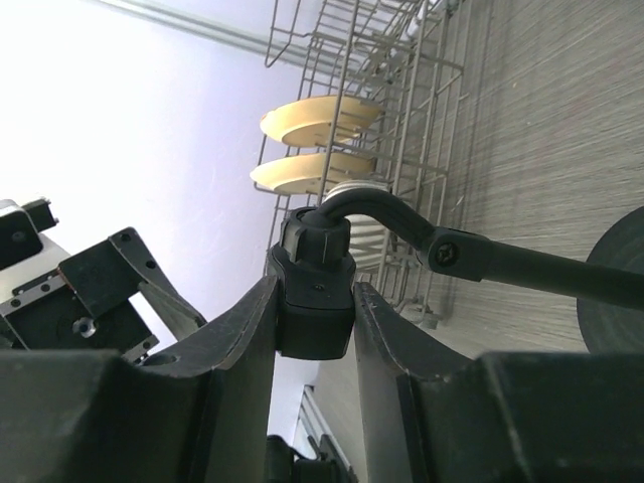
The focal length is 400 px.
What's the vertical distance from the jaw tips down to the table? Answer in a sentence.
The tips are 19.7 cm up.
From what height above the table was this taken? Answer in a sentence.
It's 23.2 cm up.
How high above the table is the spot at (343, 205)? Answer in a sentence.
Its height is 19.1 cm.
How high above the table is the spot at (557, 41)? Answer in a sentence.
It's 0.0 cm up.
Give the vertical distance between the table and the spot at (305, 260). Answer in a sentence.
It's 20.3 cm up.
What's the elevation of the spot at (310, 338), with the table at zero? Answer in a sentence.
It's 20.0 cm up.
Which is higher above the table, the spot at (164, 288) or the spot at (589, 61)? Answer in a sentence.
It's the spot at (164, 288).
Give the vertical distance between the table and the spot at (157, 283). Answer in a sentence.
It's 27.6 cm up.
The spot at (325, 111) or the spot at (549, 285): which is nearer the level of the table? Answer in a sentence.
It's the spot at (549, 285).
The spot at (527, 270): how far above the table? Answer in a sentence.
Its height is 10.3 cm.
